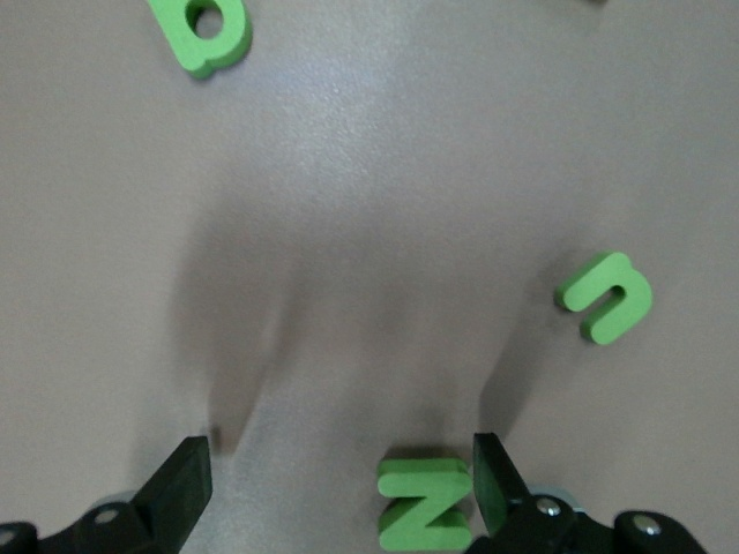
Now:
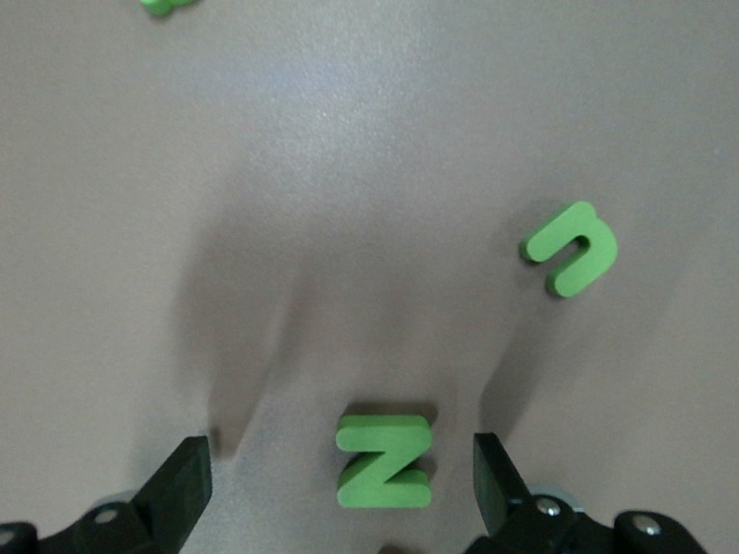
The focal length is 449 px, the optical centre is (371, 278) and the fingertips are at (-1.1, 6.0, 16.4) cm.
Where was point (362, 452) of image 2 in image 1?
[404, 497]
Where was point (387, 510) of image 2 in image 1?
[426, 551]
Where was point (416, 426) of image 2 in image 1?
[455, 471]
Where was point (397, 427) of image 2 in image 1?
[437, 473]
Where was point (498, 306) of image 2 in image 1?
[534, 352]
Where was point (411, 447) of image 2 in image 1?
[451, 491]
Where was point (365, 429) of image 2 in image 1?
[406, 475]
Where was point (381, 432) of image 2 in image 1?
[422, 477]
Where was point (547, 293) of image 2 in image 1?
[583, 339]
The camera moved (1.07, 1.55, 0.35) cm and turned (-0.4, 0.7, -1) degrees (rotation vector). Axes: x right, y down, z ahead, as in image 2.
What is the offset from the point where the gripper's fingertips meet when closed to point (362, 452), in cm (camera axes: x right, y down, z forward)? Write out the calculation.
Same point in image 1: (404, 497)
Lens distortion: small
With the camera's turn undone = (404, 497) rotated by (0.4, -0.7, 1) degrees = (395, 493)
Parallax in y = 493 - 452 = 41 px
Pixels from centre = 493 - 278 = 215 px
Depth = (focal length · move down - pixels from centre · move ahead) / parallax = (449 · 1.55 - 215 · 0.35) / 41 = (695.95 - 75.25) / 41 = 620.7 / 41 = 15.1 cm
Right of the camera = (x - centre x) · depth / focal length = (362 - 371) · 15.1 / 449 = -0.3 cm
Down from the camera = (y - centre y) · depth / focal length = (452 - 278) · 15.1 / 449 = 5.9 cm
From the fingertips = (right, down, depth) - fingertips = (-0.3, 5.9, 15.1) - (-1.1, 6.0, 16.4) = (0.8, -0.1, -1.3) cm
Between the fingers? yes
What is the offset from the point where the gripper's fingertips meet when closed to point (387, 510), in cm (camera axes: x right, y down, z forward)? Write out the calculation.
Same point in image 1: (426, 551)
Lens distortion: small
With the camera's turn undone = (426, 551) rotated by (0.4, -0.7, 1) degrees = (416, 547)
Parallax in y = 547 - 510 = 37 px
Pixels from centre = 547 - 278 = 269 px
Depth = (focal length · move down - pixels from centre · move ahead) / parallax = (449 · 1.55 - 269 · 0.35) / 37 = (695.95 - 94.15) / 37 = 601.8 / 37 = 16.3 cm
Right of the camera = (x - centre x) · depth / focal length = (387 - 371) · 16.3 / 449 = 0.6 cm
Down from the camera = (y - centre y) · depth / focal length = (510 - 278) · 16.3 / 449 = 8.4 cm
From the fingertips = (right, down, depth) - fingertips = (0.6, 8.4, 16.3) - (-1.1, 6.0, 16.4) = (1.7, 2.4, -0.1) cm
Between the fingers? no
